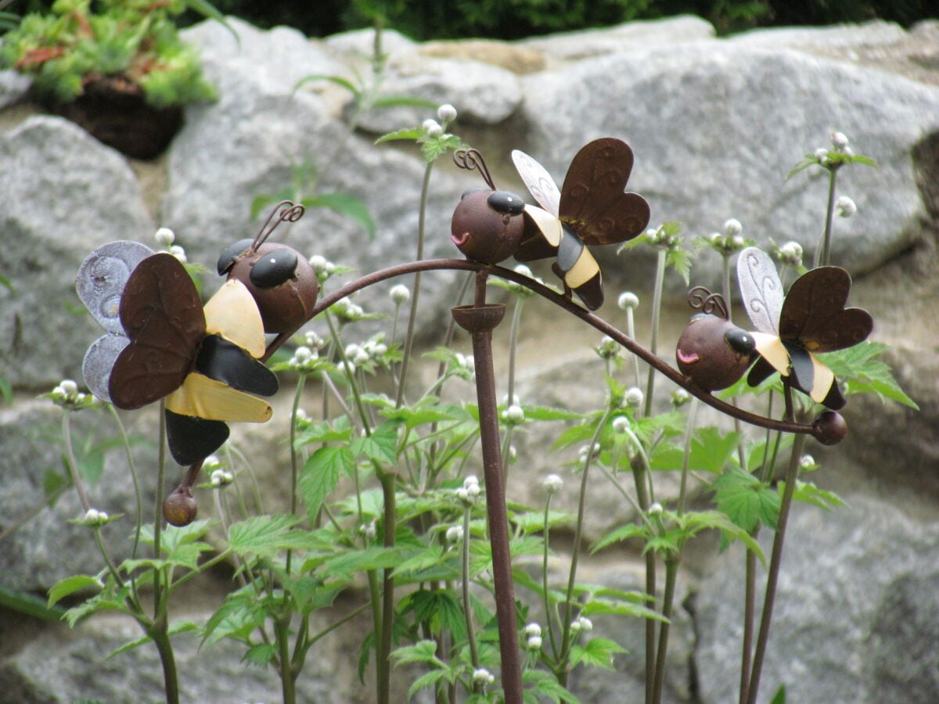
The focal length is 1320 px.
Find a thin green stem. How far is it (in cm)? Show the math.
Position in the image: (577, 545)
Edges: (560, 684), (609, 404)
Apparent size = √((609 − 560)² + (684 − 404)²) = 284 px
Physical size ≈ 23.6 cm
Depth = focal length × physical size ÷ apparent size = 1320 × 23.6 ÷ 284 = 109.7 cm
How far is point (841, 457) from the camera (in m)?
1.530
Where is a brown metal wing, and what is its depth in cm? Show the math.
Position in the image: (156, 332)
Edges: (139, 407), (173, 256)
Apparent size = √((173 − 139)² + (407 − 256)²) = 155 px
Physical size ≈ 9.0 cm
Depth = focal length × physical size ÷ apparent size = 1320 × 9.0 ÷ 155 = 76.6 cm
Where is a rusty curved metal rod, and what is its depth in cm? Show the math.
Position in the image: (563, 304)
Edges: (337, 289), (811, 424)
Apparent size = √((811 − 337)² + (424 − 289)²) = 493 px
Physical size ≈ 32.3 cm
Depth = focal length × physical size ÷ apparent size = 1320 × 32.3 ÷ 493 = 86.5 cm
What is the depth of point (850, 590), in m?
1.474
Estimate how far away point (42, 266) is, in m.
1.491
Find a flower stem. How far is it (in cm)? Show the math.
Position in the image: (417, 285)
Edges: (398, 407), (432, 161)
Apparent size = √((432 − 398)² + (407 − 161)²) = 248 px
Physical size ≈ 21.1 cm
Depth = focal length × physical size ÷ apparent size = 1320 × 21.1 ÷ 248 = 112.3 cm
